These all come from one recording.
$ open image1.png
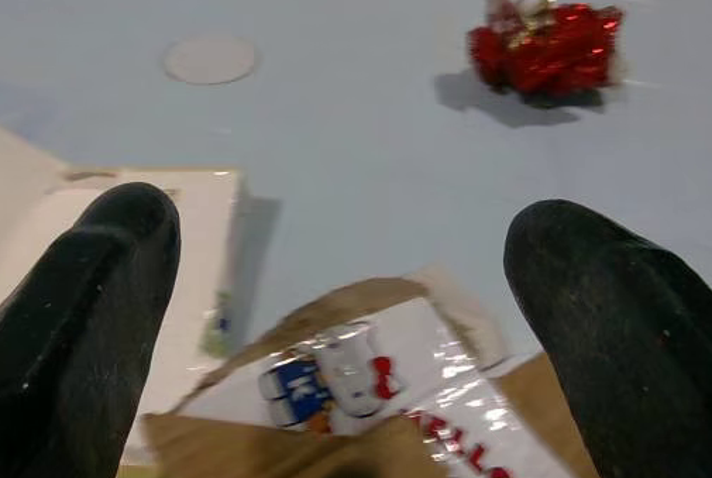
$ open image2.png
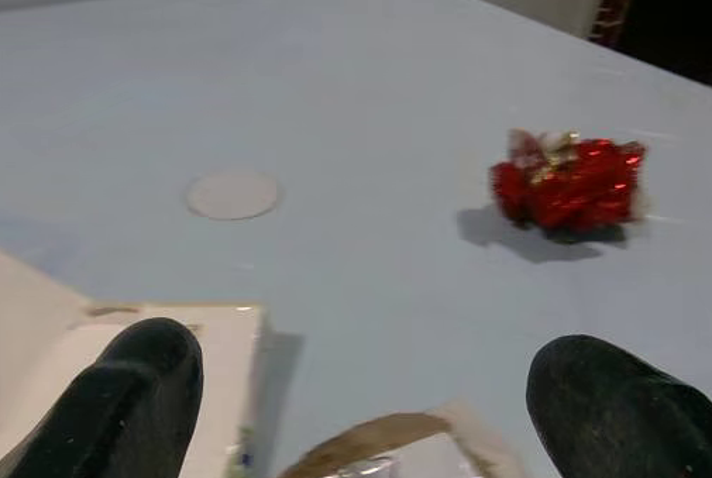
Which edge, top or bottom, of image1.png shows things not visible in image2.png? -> bottom
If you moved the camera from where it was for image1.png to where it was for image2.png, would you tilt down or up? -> up
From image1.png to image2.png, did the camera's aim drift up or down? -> up
